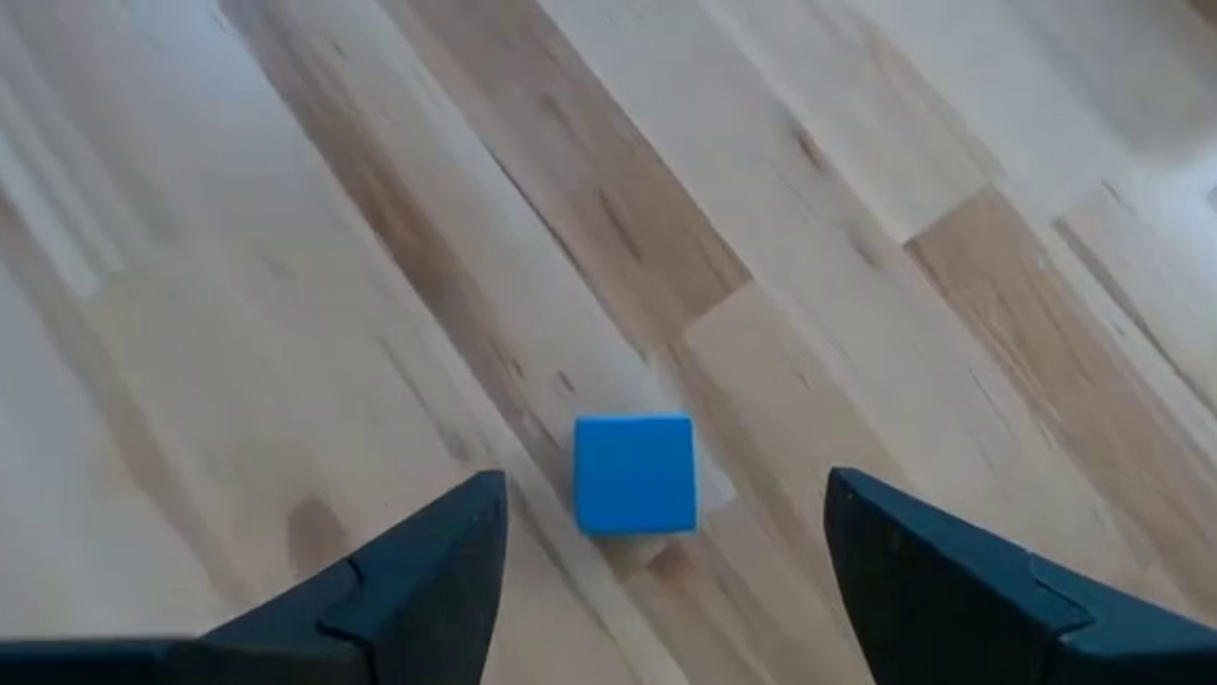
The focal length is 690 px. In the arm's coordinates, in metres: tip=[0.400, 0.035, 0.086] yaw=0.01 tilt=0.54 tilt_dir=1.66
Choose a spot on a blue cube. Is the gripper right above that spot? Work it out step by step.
Blue cube: at (636, 475)
Going straight down, the gripper lands at: (662, 501)
Offset right in the image ≈ -0.006 m
Offset up in the image ≈ 0.007 m
Image right, in the arm's axes = (cos(yaw), sin(yaw)) = (cos(0.01), sin(0.01)) = (1.000, 0.010)
Image up, in the arm's axes = (-sin(yaw), cos(yaw)) = (-0.010, 1.000)
Move = offset right * image right + offset up * image up = -0.006 * (1.000, 0.010) + 0.007 * (-0.010, 1.000) = (-0.006, 0.007) m
Goal = tip + move = (0.400, 0.035) + (-0.006, 0.007) = (0.394, 0.042) m
Length of the move = sqrt((-0.006)^2 + 0.007^2) = 0.009 m
Lined up (within 0.02 m)? 0.009 < 0.02, so yes
